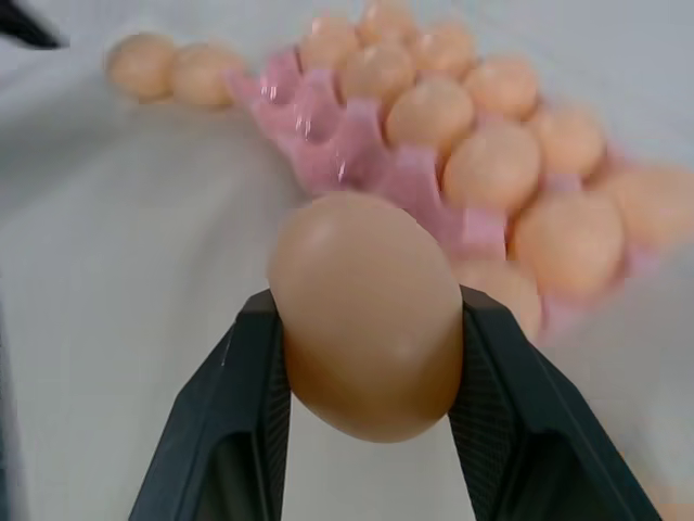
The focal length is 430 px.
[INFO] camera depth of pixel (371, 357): 2.8in
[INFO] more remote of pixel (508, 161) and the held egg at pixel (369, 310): pixel (508, 161)
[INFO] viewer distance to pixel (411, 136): 8.2in
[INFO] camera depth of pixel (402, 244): 3.1in
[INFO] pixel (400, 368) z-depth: 2.8in
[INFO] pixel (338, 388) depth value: 2.9in
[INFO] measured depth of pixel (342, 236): 3.0in
